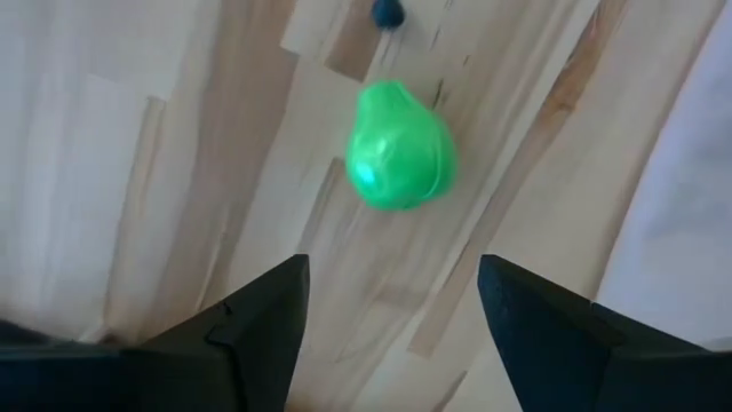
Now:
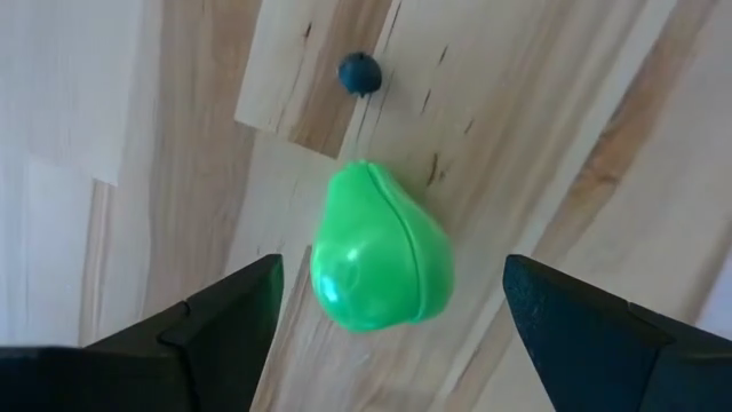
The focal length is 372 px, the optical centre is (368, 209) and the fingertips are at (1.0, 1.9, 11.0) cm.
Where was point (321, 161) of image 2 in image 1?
[350, 84]
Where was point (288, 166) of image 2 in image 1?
[323, 87]
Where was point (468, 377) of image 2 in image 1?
[456, 273]
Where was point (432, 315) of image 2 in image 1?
[442, 192]
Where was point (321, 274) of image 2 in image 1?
[358, 160]
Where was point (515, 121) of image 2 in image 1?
[500, 58]
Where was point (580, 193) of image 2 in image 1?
[544, 117]
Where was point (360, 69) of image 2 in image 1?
[390, 6]
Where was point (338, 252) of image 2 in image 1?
[371, 141]
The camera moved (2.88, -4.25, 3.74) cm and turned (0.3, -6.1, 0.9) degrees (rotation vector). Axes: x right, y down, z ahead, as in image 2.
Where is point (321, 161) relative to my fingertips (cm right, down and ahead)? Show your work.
In image 1: (350, 84)
Lens distortion: small
Corrected for the turn = (350, 84) rotated by (-0.3, 6.1, -0.9) degrees = (388, 86)
Shift in y = 86 - 161 = -75 px
Pixels from centre = 86 - 209 = -123 px
Depth = (focal length × move down - pixels from centre × move ahead) / shift = (372 × (-4.25) - (-123) × 3.74) / (-75) = (-1581 - (-460.02)) / (-75) = -1120.98 / (-75) = 14.9 cm
Right of the camera = (x - centre x) × depth / focal length = (321 - 368) × 14.9 / 372 = -1.9 cm
Down from the camera = (y - centre y) × depth / focal length = (161 - 209) × 14.9 / 372 = -1.9 cm
Offset = (right, down, depth) - fingertips = (-1.9, -1.9, 14.9) - (1.0, 1.9, 11.0) = (-2.9, -3.8, 3.9) cm
If I closed now, would that point be between the fingertips? no
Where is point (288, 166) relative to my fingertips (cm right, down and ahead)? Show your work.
In image 1: (323, 87)
Lens distortion: small
Corrected for the turn = (323, 87) rotated by (-0.3, 6.1, -0.9) degrees = (361, 90)
Shift in y = 90 - 166 = -76 px
Pixels from centre = 90 - 209 = -119 px
Depth = (focal length × move down - pixels from centre × move ahead) / shift = (372 × (-4.25) - (-119) × 3.74) / (-76) = (-1581 - (-445.06)) / (-76) = -1135.94 / (-76) = 14.9 cm
Right of the camera = (x - centre x) × depth / focal length = (288 - 368) × 14.9 / 372 = -3.2 cm
Down from the camera = (y - centre y) × depth / focal length = (166 - 209) × 14.9 / 372 = -1.7 cm
Offset = (right, down, depth) - fingertips = (-3.2, -1.7, 14.9) - (1.0, 1.9, 11.0) = (-4.2, -3.6, 3.9) cm
If I closed now, would that point be between the fingertips? no
